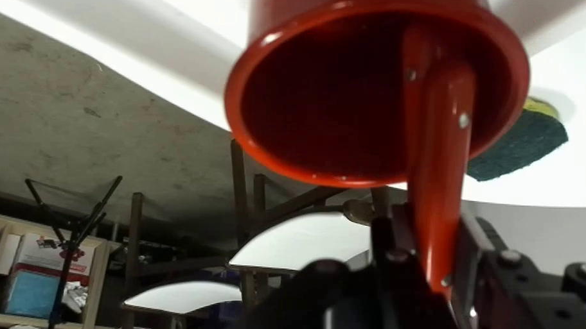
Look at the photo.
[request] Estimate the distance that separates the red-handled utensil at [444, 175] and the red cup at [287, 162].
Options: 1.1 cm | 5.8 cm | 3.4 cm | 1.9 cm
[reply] 5.8 cm
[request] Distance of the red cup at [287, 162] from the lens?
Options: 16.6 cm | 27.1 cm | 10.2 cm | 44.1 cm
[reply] 16.6 cm
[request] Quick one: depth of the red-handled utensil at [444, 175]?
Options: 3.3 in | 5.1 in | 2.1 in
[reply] 5.1 in
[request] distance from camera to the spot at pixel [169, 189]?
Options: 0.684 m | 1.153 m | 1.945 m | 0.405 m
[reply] 1.945 m
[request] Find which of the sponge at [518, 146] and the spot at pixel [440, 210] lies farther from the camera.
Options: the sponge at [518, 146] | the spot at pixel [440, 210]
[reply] the sponge at [518, 146]
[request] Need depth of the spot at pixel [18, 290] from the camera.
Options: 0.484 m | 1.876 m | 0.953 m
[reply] 1.876 m
